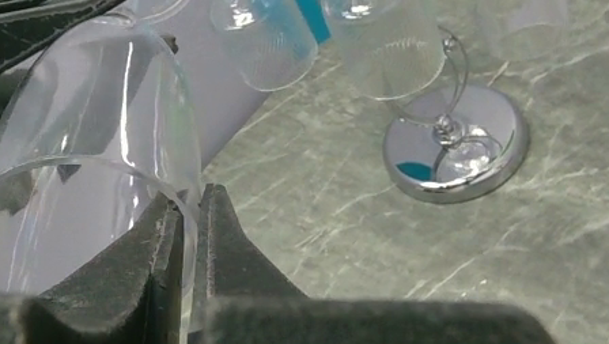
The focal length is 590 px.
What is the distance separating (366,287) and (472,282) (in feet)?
0.331

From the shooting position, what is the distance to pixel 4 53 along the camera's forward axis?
20.0cm

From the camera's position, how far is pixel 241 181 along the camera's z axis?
775 millimetres

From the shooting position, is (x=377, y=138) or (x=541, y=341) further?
(x=377, y=138)

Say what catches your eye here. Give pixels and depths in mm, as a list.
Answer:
- silver rack (457,155): 631 mm

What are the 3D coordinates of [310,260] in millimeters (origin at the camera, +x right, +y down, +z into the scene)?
(4, 94, 654)

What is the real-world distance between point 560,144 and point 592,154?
29 millimetres

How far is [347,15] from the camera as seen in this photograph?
381mm

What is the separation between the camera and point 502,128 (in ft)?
2.059

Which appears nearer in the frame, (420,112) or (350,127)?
(420,112)

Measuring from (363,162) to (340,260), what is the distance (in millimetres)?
126

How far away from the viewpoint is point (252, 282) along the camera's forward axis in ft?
0.279

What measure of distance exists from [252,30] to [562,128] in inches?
13.64

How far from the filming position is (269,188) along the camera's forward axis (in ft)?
2.441

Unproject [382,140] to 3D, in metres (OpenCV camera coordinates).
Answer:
(0.088, -0.037, 0.706)

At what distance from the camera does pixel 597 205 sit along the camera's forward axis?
55.9cm

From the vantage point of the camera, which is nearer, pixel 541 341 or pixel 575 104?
pixel 541 341

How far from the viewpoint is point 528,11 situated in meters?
0.447
